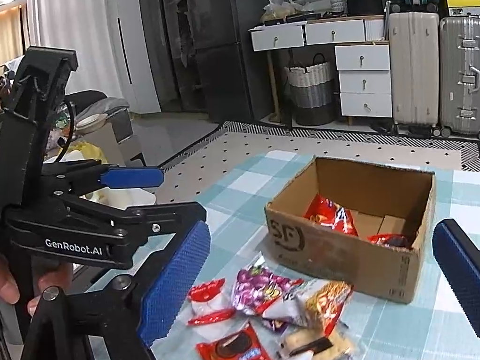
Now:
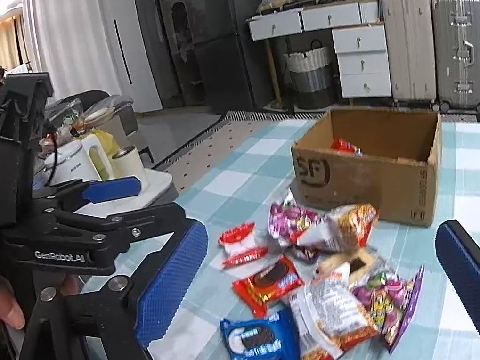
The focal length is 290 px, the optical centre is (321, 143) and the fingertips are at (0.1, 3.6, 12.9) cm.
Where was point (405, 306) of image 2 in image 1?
out of view
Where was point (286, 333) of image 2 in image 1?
out of view
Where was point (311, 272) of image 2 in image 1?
[277, 343]
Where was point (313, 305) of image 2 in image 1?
out of view
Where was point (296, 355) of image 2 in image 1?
out of view
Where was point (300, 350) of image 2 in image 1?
out of view
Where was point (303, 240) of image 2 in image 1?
[269, 313]
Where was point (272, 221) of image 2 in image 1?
[237, 290]
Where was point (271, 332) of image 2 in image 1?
out of view
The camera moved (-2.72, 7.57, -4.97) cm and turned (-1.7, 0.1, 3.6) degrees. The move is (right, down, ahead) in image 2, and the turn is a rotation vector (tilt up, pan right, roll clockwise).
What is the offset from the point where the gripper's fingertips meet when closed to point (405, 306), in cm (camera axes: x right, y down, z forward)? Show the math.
In image 1: out of view, so can't triangulate
Depth by eye ≈ 24.1 cm
Right of the camera ≈ 8.2 cm
Down from the camera ≈ 16.0 cm
From the fingertips = (right, down, depth) - fingertips = (8.2, 16.0, 24.1) - (0.1, 3.6, 12.9) = (8.1, 12.4, 11.2) cm
Would closing now pinch that exact spot? no
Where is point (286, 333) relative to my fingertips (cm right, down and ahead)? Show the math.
In image 1: out of view, so can't triangulate
Depth by eye ≈ 25.6 cm
Right of the camera ≈ -3.7 cm
Down from the camera ≈ 20.1 cm
From the fingertips = (right, down, depth) - fingertips = (-3.7, 20.1, 25.6) - (0.1, 3.6, 12.9) = (-3.8, 16.5, 12.7) cm
Would closing now pinch that exact spot? no
